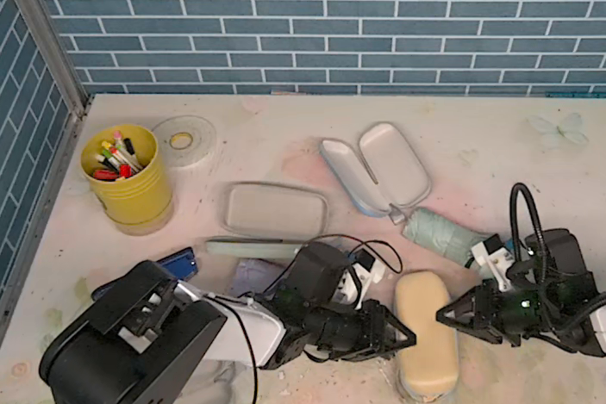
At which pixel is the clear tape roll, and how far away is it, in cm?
(184, 141), 116.5 cm
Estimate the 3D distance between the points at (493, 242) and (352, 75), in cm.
47.3
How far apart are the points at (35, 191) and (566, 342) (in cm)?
92.3
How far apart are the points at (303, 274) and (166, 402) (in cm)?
27.7
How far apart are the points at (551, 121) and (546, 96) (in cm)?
8.1
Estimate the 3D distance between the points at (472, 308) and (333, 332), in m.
0.197
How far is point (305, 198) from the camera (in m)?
1.048
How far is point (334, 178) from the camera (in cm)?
107.0
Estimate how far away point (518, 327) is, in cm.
82.5
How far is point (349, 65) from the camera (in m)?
1.215
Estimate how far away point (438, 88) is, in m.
1.262
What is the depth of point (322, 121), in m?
1.204
